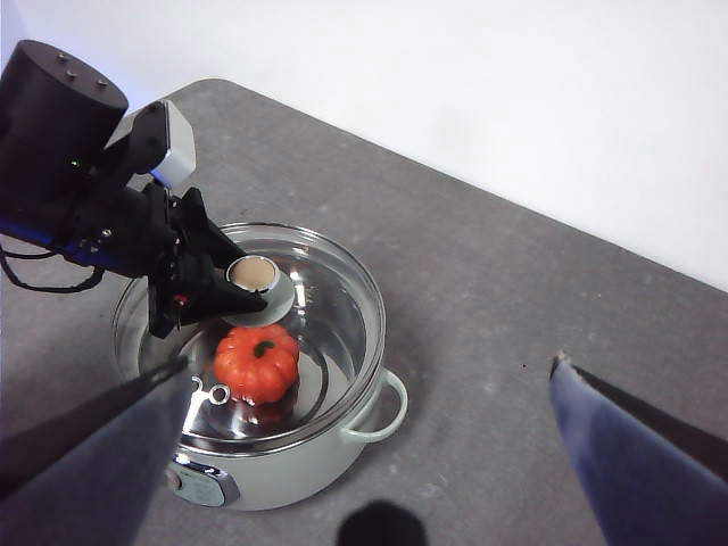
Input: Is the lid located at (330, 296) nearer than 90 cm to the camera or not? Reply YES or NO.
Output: YES
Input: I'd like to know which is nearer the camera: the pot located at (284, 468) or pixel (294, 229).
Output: It looks like the pot located at (284, 468) is nearer.
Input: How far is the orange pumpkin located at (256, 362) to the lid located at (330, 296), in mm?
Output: Around 109 mm.
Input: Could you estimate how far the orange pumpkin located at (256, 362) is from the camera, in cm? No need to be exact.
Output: That's 47 cm.
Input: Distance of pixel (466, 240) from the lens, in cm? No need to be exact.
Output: That's 76 cm.
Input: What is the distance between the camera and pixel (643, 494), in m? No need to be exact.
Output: The depth is 0.09 m.
